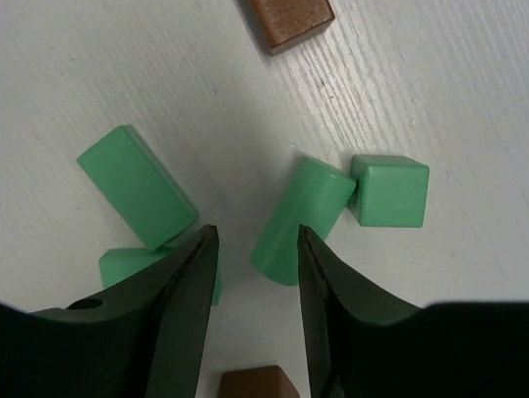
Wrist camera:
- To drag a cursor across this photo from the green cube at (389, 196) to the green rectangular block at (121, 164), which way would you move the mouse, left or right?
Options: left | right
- left
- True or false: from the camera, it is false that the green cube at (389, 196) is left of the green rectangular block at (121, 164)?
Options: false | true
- true
